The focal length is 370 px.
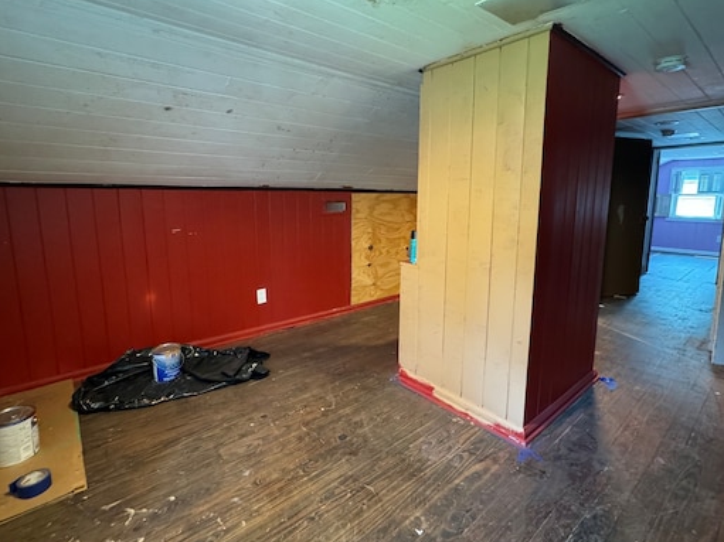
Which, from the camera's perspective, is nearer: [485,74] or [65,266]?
[485,74]

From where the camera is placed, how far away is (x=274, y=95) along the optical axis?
77.1 inches

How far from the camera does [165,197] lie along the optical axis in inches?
104

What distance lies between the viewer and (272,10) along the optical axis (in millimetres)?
1339

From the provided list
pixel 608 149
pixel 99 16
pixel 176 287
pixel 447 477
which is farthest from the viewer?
pixel 176 287

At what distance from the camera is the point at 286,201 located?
3.22 meters

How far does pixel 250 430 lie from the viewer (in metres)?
2.01

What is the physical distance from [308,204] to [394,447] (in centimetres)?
217

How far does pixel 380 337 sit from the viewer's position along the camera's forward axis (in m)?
3.26

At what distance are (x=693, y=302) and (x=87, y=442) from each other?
225 inches

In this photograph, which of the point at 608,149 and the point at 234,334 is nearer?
the point at 608,149

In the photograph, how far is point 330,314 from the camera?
373 centimetres

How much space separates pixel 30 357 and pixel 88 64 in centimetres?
186

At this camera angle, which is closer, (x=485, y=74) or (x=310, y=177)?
(x=485, y=74)

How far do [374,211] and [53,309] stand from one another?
8.91 ft

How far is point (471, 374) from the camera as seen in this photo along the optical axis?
82.3 inches

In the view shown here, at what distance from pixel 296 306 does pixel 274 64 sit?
2.19 metres

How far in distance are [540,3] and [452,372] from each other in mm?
1803

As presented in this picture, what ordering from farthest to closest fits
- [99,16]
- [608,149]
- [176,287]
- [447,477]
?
[176,287] → [608,149] → [447,477] → [99,16]

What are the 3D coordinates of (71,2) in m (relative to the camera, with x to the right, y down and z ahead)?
(-1.02, -0.95, 1.24)

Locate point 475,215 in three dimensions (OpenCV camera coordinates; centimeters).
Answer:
(58, -29, 190)

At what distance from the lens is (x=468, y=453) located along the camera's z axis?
6.08 ft

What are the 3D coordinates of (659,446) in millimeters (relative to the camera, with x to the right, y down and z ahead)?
(1462, 853, 1906)
